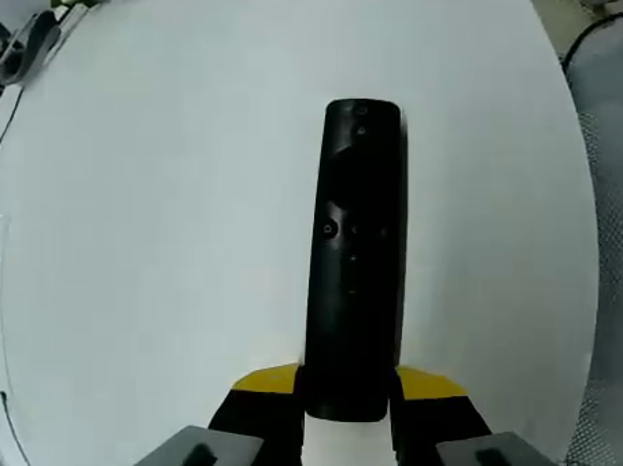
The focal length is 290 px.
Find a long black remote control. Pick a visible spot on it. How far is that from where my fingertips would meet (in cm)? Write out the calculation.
Where the fingertips would meet: pixel (344, 332), depth ≈ 12.4 cm
Long black remote control: pixel (356, 274), depth ≈ 10.7 cm
Forward = object depth - fingertip depth = 10.7 - 12.4 = -1.7 cm
Right of the fingertips ≈ 0.5 cm
Down from the fingertips ≈ -3.0 cm
Straight-line distance = √(forward² + right² + down²) = √((-1.7)² + 0.5² + (-3.0)²) = 3.5 cm
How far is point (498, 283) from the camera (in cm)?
12.4
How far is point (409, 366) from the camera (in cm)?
11.8
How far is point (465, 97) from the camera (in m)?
0.146
